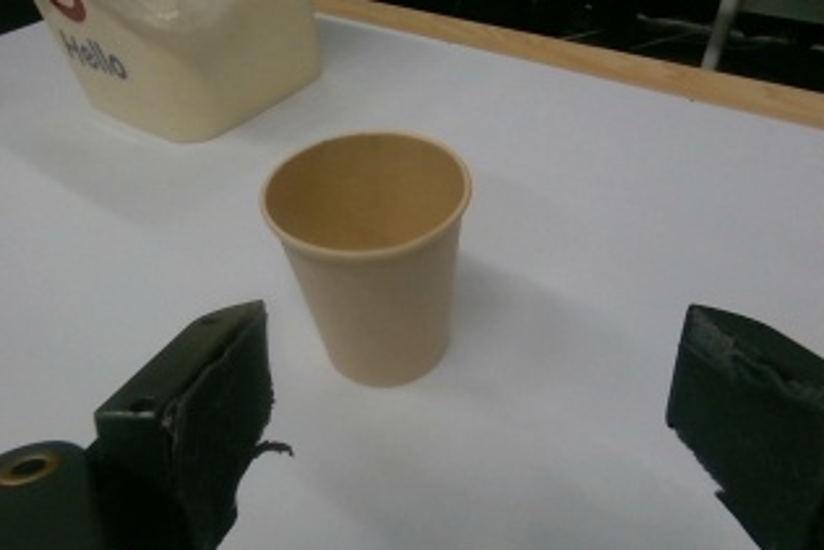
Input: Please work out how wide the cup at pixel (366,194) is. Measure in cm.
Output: Approximately 5.9 cm.
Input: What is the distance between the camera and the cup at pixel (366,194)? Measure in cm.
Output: I'd estimate 23.6 cm.
